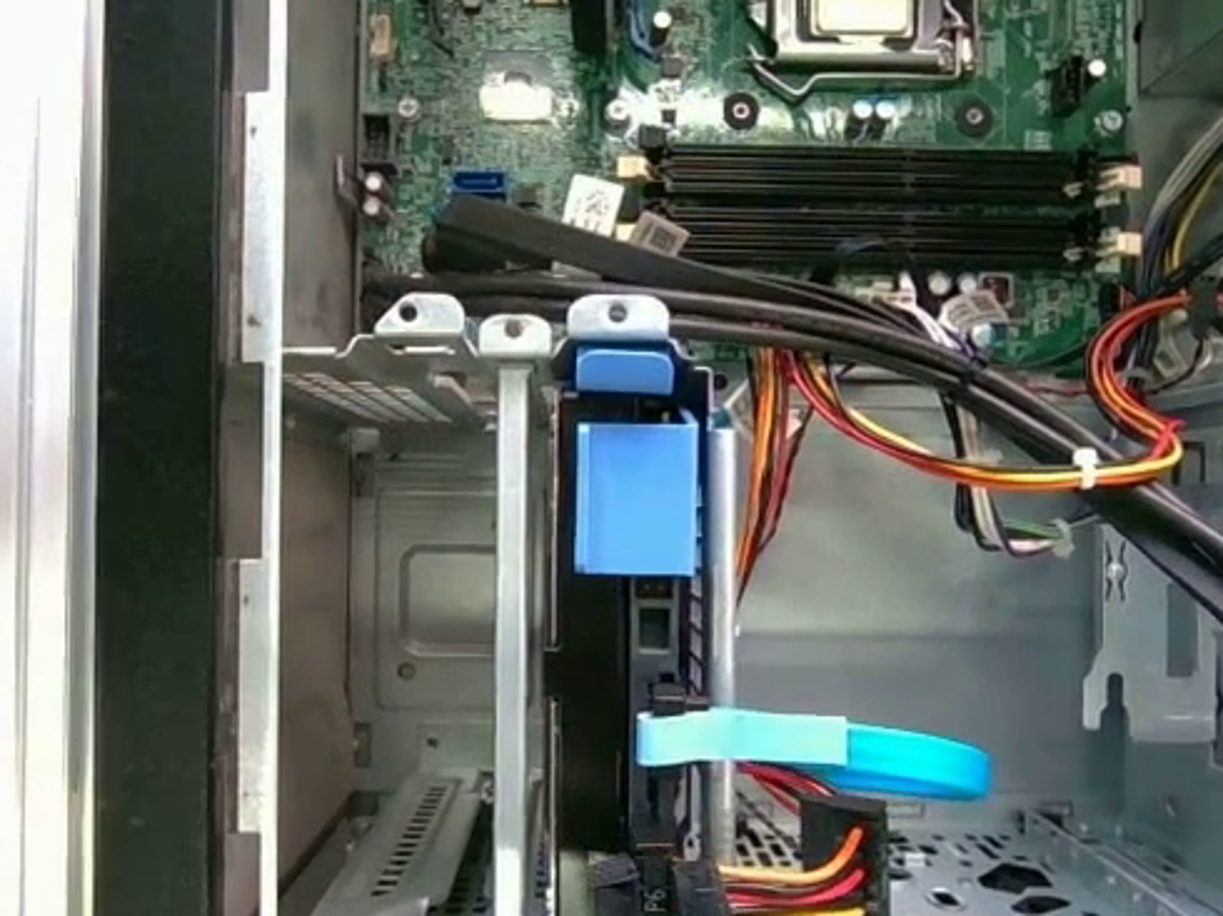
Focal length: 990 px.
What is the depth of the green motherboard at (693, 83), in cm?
32.0
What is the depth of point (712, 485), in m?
0.182
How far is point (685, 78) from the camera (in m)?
0.314
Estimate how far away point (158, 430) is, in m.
0.153
